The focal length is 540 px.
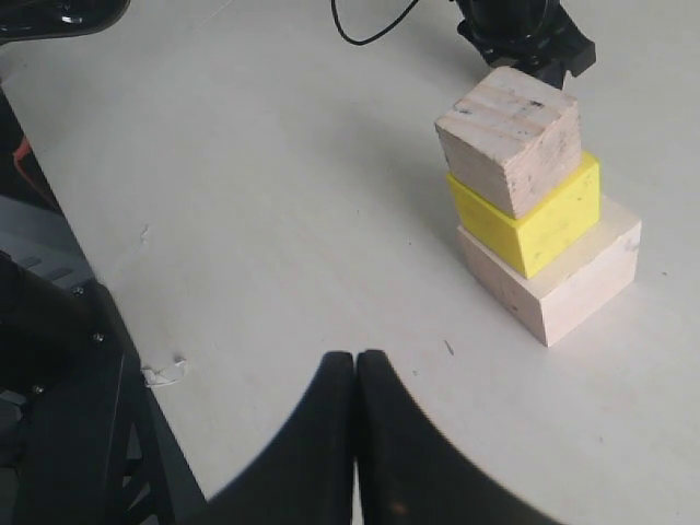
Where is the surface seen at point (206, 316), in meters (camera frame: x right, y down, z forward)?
(-0.138, 0.073, 0.523)

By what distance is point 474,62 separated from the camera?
1.889 feet

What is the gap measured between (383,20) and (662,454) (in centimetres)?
54.9

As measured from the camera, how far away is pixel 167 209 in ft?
2.06

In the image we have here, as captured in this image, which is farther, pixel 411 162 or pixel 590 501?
pixel 411 162

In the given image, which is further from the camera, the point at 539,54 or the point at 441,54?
the point at 441,54

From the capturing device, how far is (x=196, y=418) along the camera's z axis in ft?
1.53

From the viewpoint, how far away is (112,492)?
1.540ft

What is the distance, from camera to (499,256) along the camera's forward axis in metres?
0.35

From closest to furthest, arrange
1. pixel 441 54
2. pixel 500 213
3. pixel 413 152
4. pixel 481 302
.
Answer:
pixel 500 213 < pixel 481 302 < pixel 413 152 < pixel 441 54

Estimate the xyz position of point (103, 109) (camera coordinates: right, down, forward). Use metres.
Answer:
(-0.360, -0.193, 0.798)

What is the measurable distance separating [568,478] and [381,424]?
317 mm

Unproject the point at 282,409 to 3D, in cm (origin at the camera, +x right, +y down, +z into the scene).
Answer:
(-5.4, 13.8, 44.2)

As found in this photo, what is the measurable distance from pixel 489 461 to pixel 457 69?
0.39m

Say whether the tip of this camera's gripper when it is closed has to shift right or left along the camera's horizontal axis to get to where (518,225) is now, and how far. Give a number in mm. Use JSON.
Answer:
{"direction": "right", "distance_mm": 91}

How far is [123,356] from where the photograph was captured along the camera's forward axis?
1.676 feet

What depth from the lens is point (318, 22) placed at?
0.72 m

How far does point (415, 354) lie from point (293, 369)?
0.347 ft

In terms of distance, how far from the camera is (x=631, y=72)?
1.629ft

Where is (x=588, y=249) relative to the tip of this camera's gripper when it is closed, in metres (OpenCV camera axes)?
(0.146, -0.028, 0.214)

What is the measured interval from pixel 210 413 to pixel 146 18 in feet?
2.36

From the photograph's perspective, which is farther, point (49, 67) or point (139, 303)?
point (49, 67)

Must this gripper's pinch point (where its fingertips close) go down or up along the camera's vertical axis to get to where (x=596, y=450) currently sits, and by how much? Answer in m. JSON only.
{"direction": "down", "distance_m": 0.100}

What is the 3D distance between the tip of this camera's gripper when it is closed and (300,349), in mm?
353

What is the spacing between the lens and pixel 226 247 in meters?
0.56

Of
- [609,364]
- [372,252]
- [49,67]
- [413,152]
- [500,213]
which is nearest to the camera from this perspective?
[500,213]

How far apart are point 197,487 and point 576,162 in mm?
383
